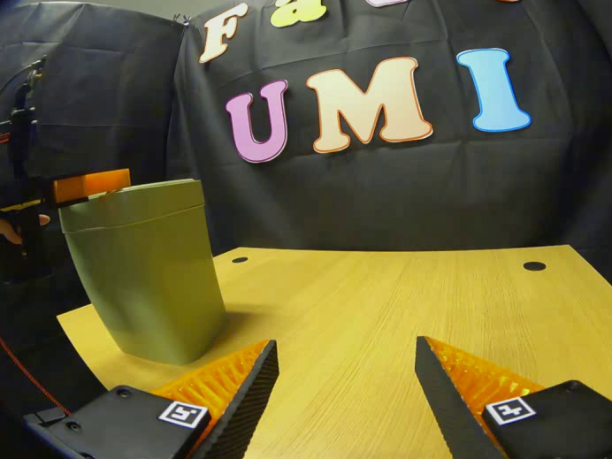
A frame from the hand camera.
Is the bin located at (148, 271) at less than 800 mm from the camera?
yes
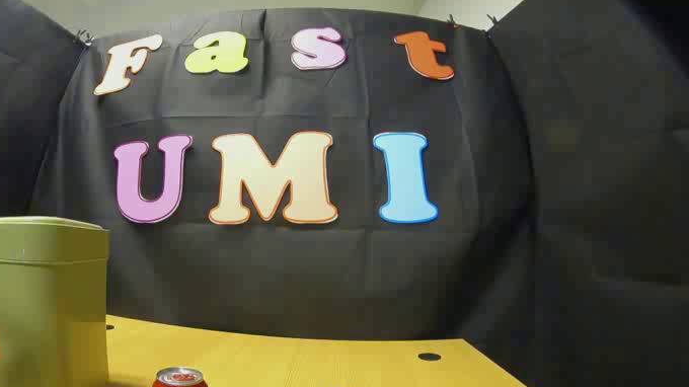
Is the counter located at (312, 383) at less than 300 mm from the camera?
no
